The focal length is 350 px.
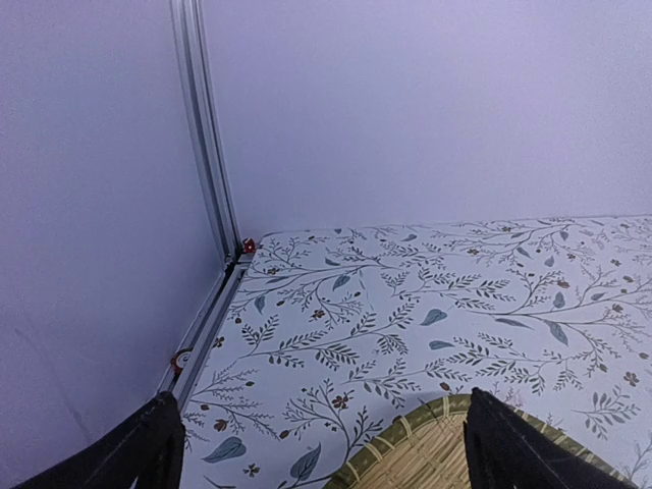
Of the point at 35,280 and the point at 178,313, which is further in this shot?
the point at 178,313

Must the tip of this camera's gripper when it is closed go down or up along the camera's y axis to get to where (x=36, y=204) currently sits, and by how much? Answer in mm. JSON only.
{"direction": "up", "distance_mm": 77}

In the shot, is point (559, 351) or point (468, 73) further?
point (468, 73)

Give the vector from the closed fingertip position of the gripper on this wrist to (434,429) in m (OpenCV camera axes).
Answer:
(0.072, 0.071, 0.101)

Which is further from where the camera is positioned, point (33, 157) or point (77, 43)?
point (77, 43)

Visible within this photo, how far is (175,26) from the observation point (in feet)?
1.213

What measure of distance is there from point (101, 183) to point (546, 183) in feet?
1.906

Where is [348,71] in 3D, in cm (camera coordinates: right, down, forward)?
(3.4, -21.9, 41.7)

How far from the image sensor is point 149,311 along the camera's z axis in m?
0.331

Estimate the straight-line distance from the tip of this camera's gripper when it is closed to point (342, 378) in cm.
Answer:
19.4

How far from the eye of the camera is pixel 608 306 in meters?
0.292

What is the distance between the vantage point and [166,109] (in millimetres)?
372

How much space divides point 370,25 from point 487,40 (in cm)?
15.9

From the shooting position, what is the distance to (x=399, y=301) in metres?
0.360

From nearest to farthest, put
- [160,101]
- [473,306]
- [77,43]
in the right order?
1. [77,43]
2. [473,306]
3. [160,101]

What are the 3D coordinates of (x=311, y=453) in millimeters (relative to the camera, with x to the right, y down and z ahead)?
(-8, 152, 215)

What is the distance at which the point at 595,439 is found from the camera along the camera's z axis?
0.174 metres

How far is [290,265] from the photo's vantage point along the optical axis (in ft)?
1.463

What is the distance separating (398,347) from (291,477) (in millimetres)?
150

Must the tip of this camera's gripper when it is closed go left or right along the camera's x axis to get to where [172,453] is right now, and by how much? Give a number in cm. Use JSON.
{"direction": "left", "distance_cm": 4.5}

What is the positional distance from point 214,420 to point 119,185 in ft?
0.752

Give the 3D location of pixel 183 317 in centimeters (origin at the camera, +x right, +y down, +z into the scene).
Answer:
(-17.2, 9.6, 40.0)

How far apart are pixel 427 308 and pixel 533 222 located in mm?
279

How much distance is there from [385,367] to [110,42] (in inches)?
15.65

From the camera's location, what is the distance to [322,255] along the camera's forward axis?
0.461 meters

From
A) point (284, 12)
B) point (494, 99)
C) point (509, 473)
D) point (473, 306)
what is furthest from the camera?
point (494, 99)

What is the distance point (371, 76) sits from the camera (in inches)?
16.46
